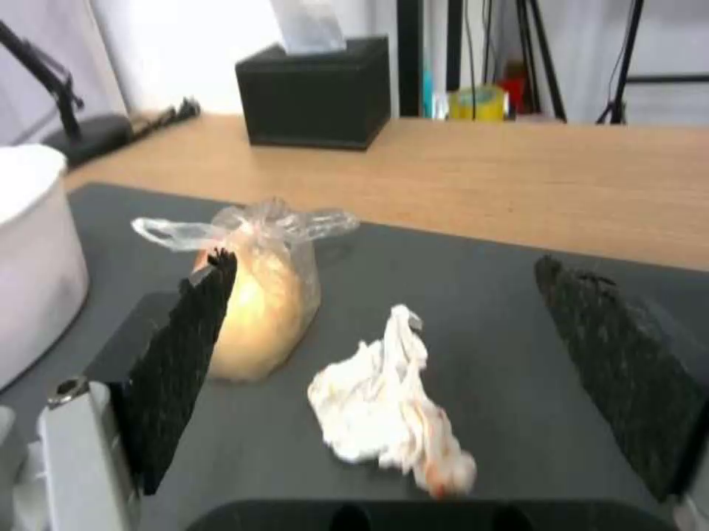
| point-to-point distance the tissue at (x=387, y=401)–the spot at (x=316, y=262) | 15.2 cm. |
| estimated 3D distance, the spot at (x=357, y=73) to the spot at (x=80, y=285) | 35.0 cm. |
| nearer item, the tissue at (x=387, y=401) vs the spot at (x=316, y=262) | The tissue at (x=387, y=401). |
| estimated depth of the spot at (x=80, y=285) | 32.4 cm. |
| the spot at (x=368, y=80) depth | 48.4 cm. |
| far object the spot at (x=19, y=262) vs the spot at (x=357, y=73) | The spot at (x=357, y=73). |
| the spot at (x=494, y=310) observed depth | 26.8 cm. |
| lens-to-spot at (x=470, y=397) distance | 22.3 cm. |
